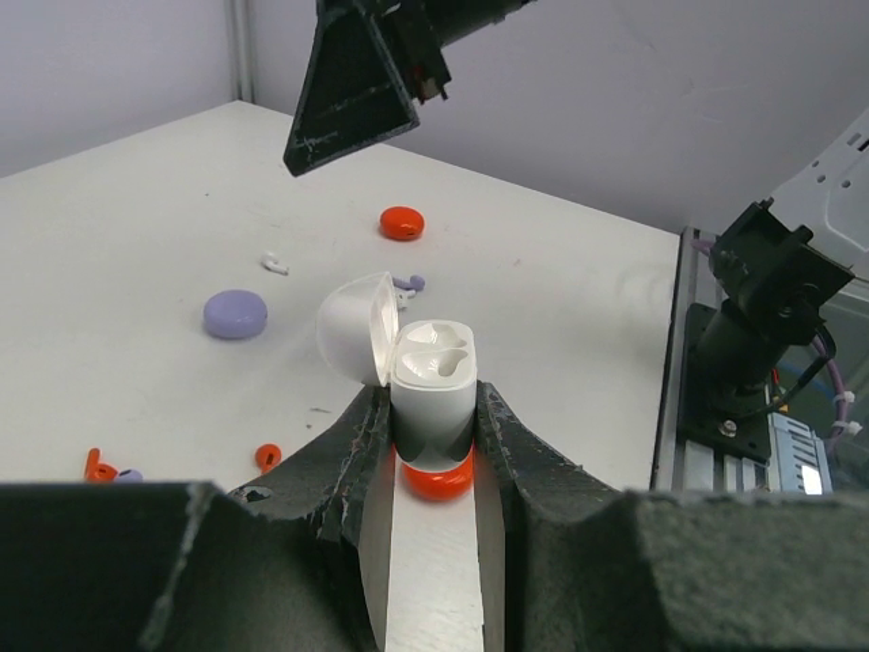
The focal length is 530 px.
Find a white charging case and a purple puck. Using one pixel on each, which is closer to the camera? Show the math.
White charging case: at (427, 363), depth: about 12.6 cm
Purple puck: at (234, 315), depth: about 42.2 cm
Depths: 12.6 < 42.2
Closer to the camera: white charging case
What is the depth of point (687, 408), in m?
0.43
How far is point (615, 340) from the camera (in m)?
0.50
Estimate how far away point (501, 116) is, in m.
0.74
